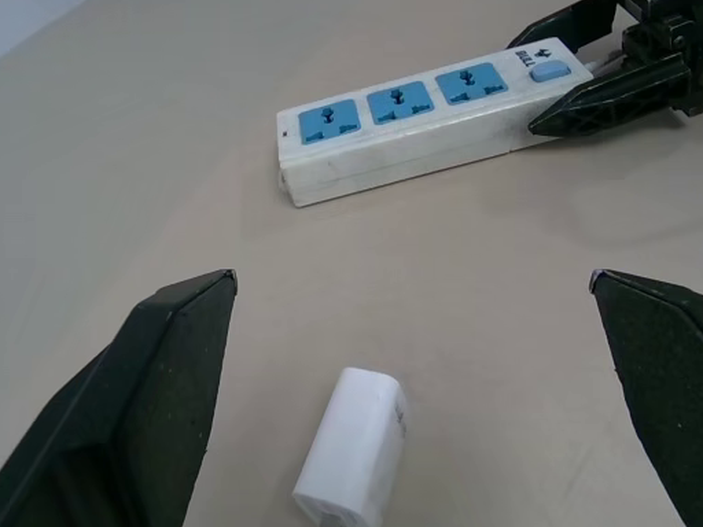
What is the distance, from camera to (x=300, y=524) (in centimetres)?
19.4

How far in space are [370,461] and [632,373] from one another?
0.104 m

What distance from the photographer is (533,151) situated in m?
0.292

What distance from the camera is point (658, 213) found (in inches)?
9.65

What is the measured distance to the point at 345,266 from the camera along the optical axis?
271 mm

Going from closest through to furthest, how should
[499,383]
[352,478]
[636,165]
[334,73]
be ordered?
[352,478] < [499,383] < [636,165] < [334,73]

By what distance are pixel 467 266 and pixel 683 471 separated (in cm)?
17.8

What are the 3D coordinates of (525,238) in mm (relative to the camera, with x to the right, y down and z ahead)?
(82, -12, 255)

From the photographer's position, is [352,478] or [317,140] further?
[317,140]

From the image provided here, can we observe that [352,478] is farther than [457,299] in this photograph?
No

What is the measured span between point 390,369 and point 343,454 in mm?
61

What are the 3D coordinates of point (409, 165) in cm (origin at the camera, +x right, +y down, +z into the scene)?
(3.2, -5.4, 29.3)

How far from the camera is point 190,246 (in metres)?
0.310

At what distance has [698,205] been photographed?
0.796ft

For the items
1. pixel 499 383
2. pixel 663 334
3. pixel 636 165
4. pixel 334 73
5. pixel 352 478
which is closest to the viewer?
pixel 663 334

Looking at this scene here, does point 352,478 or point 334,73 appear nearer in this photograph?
point 352,478

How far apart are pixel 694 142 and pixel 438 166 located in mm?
129

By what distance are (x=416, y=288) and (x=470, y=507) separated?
98 mm

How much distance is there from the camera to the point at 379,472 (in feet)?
0.595

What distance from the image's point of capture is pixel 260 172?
341mm

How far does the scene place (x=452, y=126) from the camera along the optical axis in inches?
10.99

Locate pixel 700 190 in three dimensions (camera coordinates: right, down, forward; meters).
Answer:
(0.164, -0.034, 0.247)
